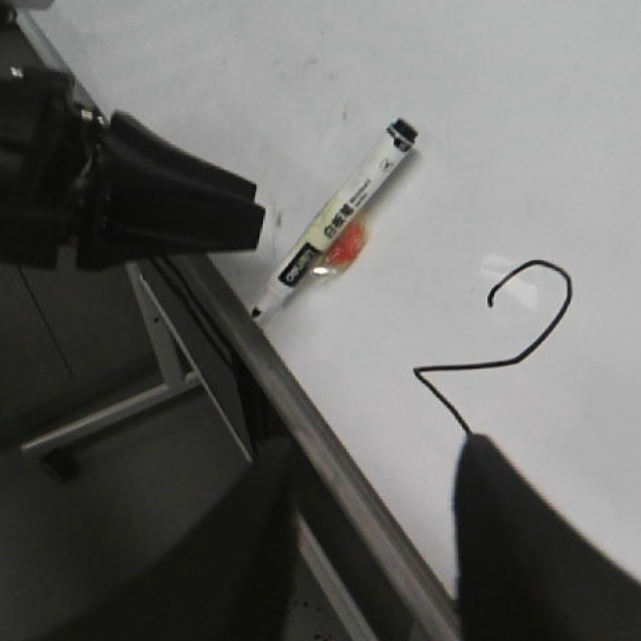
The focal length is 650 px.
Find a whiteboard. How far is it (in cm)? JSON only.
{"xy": [614, 140], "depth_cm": 27.4}
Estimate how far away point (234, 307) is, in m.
0.405
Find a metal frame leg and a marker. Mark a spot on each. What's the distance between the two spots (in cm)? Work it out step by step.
Metal frame leg: pixel (179, 381), depth ≈ 134.4 cm
Marker: pixel (395, 143), depth ≈ 31.8 cm
Offset in the image plane ≈ 48.4 cm
Depth offset = 134.4 − 31.8 = 102.6 cm
Total distance = √(offset in the image plane² + depth offset²) = √(48.4² + 102.6²) = 113.4 cm
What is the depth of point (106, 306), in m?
1.171
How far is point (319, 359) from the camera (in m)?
0.355
